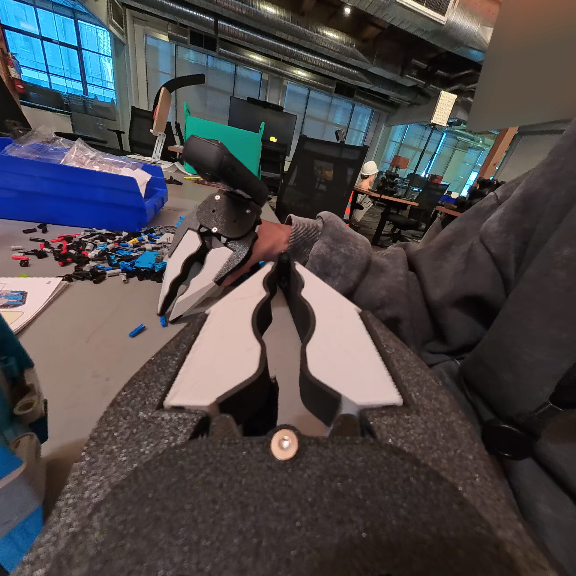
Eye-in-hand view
**Depth of the spot at pixel column 425, row 207 from the viewer?
Options: 784 cm | 516 cm | 1191 cm | 339 cm**
339 cm

**which one is more distant the spot at pixel column 559, row 271 or the spot at pixel column 411, row 225
Options: the spot at pixel column 411, row 225 | the spot at pixel column 559, row 271**
the spot at pixel column 411, row 225

**From where this photo was taken, how far away is the spot at pixel column 192, row 259?
Options: 28 cm | 61 cm**
28 cm

